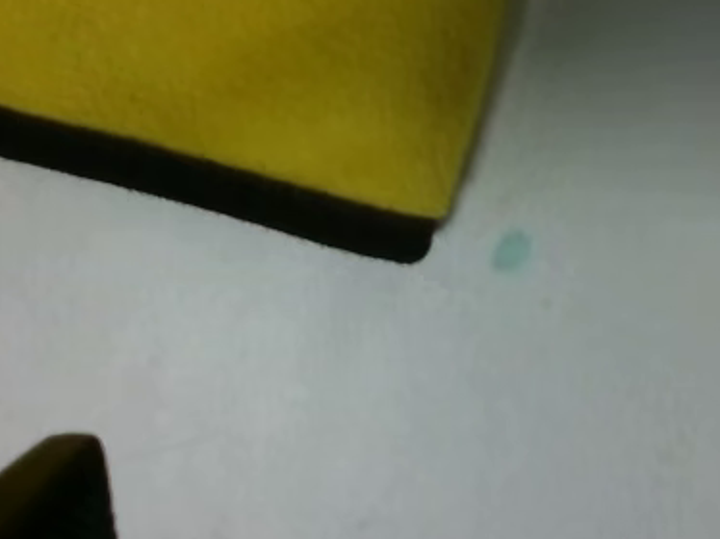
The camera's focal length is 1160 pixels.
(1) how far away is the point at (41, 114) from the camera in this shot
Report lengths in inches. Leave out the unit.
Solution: 8.9
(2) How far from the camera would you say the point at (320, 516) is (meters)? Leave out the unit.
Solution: 0.236
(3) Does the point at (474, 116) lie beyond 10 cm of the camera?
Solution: yes
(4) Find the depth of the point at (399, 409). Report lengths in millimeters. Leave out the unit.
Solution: 230
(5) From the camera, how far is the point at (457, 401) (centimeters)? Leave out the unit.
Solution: 22.8
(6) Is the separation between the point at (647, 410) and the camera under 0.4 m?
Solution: yes
